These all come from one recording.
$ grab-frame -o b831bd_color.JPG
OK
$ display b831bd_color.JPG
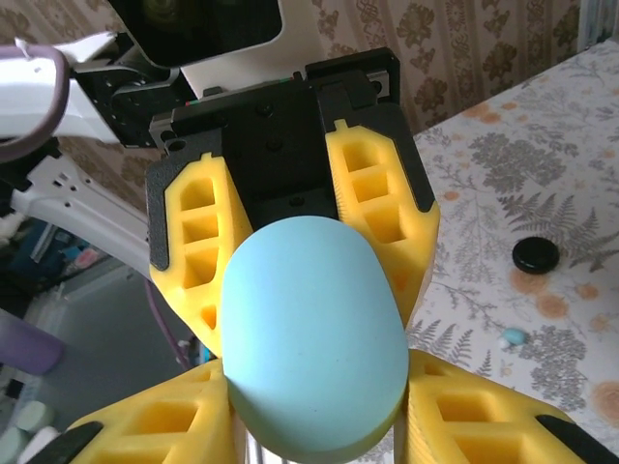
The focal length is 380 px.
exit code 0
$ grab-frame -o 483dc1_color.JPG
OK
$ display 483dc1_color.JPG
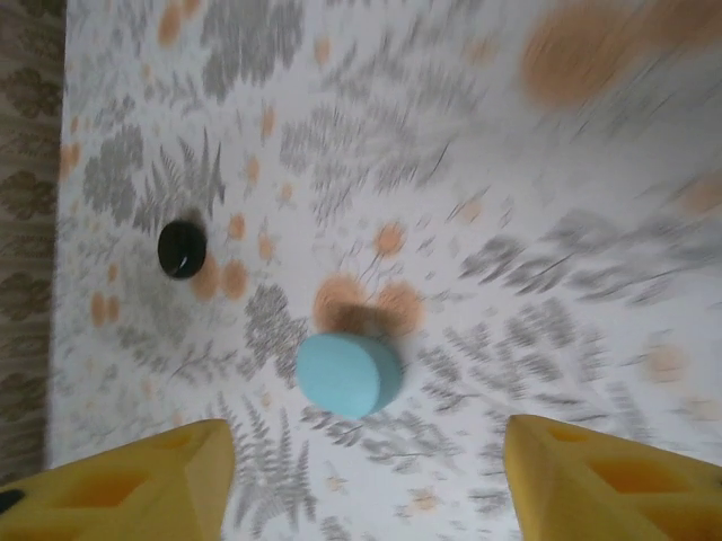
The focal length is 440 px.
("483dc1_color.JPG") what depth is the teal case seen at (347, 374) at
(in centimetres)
22.6
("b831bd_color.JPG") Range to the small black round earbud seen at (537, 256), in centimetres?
43.3
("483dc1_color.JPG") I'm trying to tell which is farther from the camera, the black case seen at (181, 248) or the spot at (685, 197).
black case seen at (181, 248)
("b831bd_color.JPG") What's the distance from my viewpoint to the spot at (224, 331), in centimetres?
8.3
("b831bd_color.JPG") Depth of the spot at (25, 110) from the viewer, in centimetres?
26.8
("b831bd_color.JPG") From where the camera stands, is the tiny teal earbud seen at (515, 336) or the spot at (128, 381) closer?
tiny teal earbud seen at (515, 336)
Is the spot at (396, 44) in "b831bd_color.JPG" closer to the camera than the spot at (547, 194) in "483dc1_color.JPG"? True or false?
False.
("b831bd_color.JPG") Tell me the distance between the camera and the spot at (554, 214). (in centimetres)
48.1
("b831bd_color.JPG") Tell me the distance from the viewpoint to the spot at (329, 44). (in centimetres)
64.1
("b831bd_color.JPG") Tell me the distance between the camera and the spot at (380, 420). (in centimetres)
6.9
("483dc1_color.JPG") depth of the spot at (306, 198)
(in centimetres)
28.2
